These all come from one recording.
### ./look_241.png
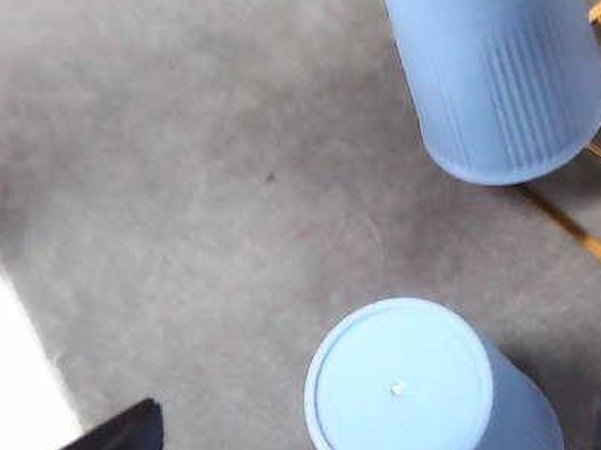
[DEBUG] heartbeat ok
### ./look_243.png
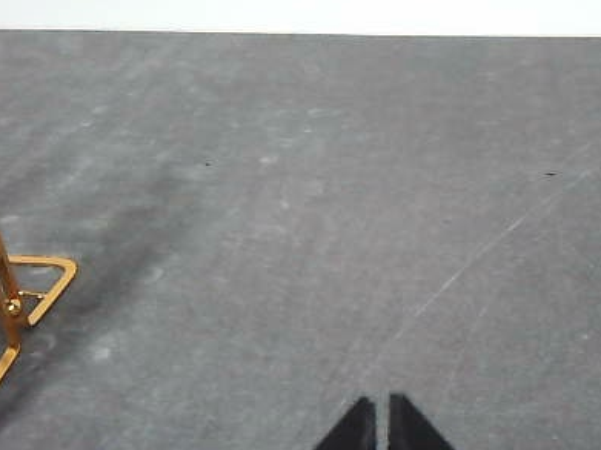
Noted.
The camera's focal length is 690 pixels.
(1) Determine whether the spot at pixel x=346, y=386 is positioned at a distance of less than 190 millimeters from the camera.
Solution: no
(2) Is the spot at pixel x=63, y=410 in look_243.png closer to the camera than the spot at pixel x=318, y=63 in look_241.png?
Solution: yes
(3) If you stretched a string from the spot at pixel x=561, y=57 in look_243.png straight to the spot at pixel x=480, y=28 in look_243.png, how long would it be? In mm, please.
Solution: approx. 92 millimeters
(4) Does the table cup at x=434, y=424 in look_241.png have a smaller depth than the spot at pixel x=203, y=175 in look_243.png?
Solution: yes
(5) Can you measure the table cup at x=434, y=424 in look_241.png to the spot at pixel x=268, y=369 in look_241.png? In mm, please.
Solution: approx. 155 millimeters
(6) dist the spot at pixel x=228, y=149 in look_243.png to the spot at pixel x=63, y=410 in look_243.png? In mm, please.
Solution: approx. 240 millimeters
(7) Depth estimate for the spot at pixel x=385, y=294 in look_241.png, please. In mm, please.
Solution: approx. 326 millimeters
